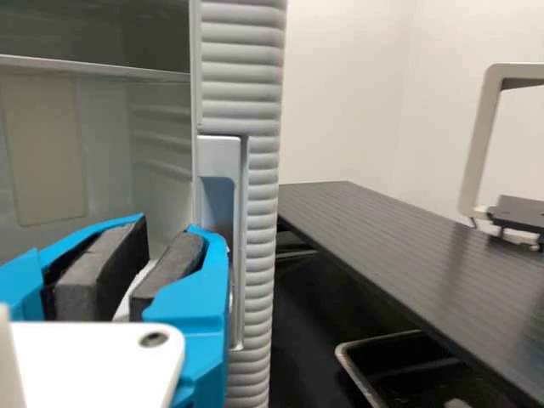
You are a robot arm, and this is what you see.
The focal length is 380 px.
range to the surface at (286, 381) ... 39.1 centimeters
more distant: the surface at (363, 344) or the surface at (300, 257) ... the surface at (300, 257)
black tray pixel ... (348, 358)
